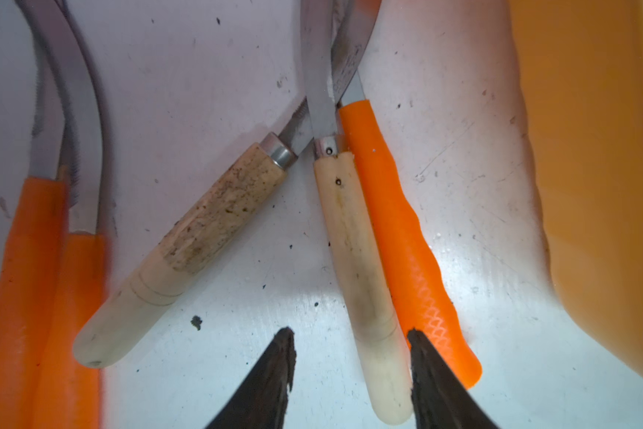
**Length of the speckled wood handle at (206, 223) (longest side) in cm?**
13.8 centimeters.

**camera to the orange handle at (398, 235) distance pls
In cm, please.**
12.4 centimeters.

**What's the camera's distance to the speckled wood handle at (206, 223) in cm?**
11.4 centimeters.

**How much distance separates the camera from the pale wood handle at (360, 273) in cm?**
11.4 centimeters.

